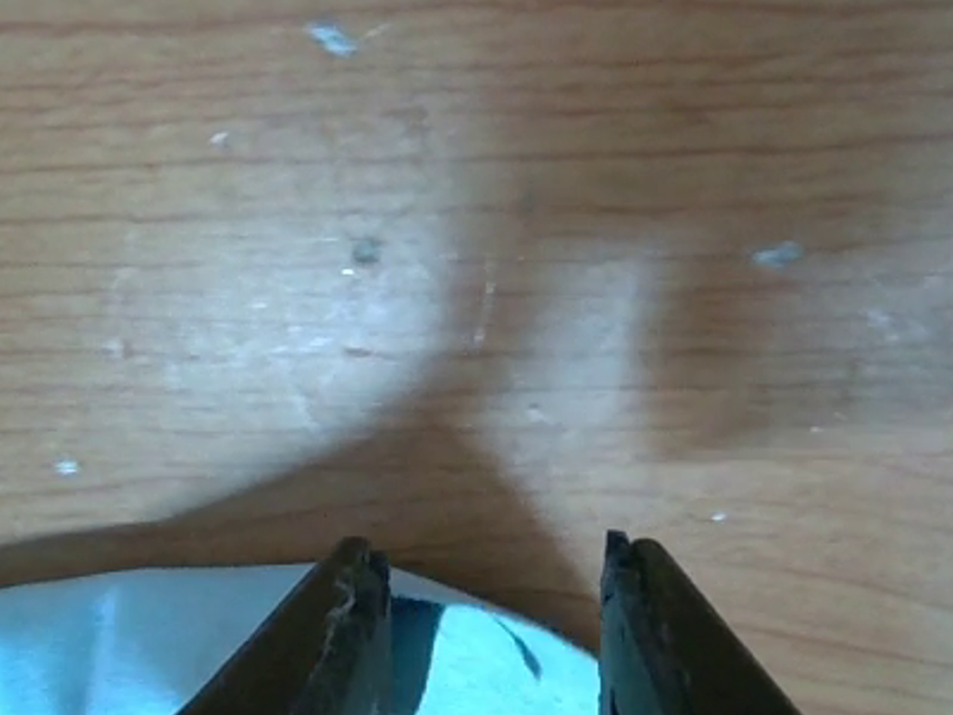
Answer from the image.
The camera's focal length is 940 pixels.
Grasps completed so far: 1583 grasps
How far do the arm's fingertips sit from the cloth @ (82, 701)?
Approx. 8.1 centimeters.
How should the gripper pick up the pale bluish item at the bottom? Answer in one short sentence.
Close the fingers gently on its edge and lift slowly so it doesn't slip.
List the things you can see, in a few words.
Wood-grain surface, pale bluish sheet-like item, two dark gripper fingers
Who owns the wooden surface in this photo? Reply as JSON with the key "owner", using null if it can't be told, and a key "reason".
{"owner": null, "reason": "The photo doesn't show who owns it."}
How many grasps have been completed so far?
1583 grasps
